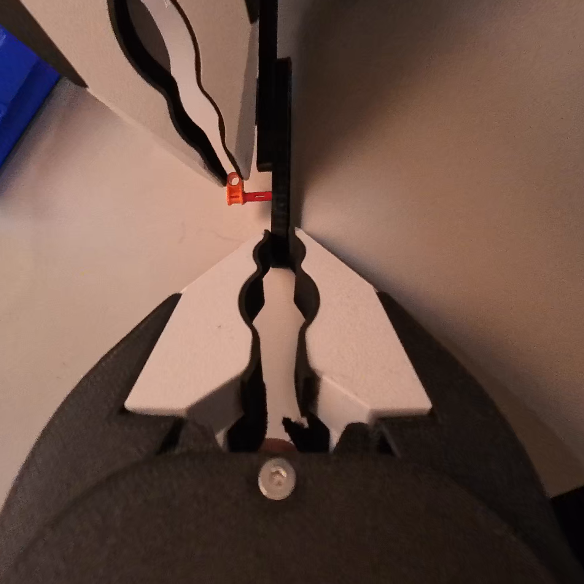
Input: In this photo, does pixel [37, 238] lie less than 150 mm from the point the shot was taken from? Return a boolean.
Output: False
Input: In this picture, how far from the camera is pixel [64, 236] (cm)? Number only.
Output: 24.5
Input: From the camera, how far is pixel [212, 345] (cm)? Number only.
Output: 7.8
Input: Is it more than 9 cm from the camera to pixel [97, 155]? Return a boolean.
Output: True
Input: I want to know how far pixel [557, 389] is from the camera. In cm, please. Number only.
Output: 10.9
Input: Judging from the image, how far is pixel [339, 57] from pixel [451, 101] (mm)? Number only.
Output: 60
